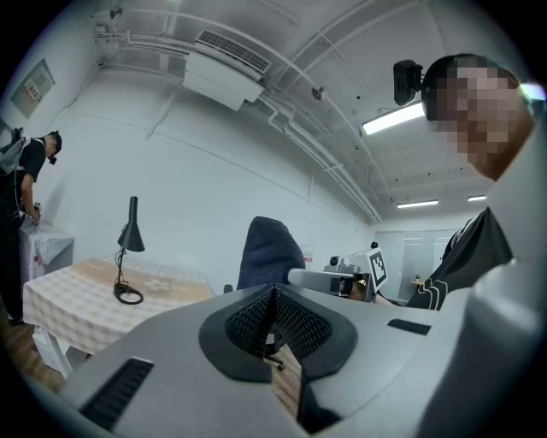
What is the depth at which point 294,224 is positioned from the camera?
2159mm

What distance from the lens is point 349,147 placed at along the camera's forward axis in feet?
8.671

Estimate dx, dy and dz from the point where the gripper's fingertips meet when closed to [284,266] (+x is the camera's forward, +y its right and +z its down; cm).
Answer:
(5.7, 0.7, 0.9)

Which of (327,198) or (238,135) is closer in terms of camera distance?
(238,135)

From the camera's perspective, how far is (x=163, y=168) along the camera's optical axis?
114.0cm

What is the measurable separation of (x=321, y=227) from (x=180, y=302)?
8.373ft

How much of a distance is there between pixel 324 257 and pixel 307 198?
4.204 ft

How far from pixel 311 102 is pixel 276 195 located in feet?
5.960

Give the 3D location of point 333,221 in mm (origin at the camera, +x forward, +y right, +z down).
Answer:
(2881, 1439, 27)

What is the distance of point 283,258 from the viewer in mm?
167

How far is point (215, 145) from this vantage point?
1496mm

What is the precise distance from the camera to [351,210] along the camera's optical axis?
3538mm

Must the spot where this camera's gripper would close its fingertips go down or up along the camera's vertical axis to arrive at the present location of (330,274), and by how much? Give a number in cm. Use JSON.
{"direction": "down", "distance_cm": 2.1}

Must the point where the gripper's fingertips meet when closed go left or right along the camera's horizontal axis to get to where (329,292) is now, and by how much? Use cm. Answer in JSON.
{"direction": "right", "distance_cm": 6.9}

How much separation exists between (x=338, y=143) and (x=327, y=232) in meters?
1.825

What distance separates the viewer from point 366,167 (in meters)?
3.072

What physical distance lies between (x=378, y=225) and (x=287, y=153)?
445.1 centimetres

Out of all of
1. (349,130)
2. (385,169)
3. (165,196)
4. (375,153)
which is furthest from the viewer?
(385,169)

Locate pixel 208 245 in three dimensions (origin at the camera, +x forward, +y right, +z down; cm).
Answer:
(139.4, -73.5, 30.0)

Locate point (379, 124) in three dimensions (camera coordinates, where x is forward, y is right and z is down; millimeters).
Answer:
(1128, 1340, -1205)

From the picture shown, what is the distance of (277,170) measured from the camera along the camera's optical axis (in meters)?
2.038

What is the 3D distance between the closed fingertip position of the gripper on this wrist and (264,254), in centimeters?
5.3

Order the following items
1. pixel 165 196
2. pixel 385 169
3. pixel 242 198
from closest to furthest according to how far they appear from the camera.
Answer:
pixel 165 196, pixel 242 198, pixel 385 169

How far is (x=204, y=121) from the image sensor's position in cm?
140.6

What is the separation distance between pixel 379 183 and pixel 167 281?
17.360ft

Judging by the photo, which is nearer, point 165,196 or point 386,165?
point 165,196
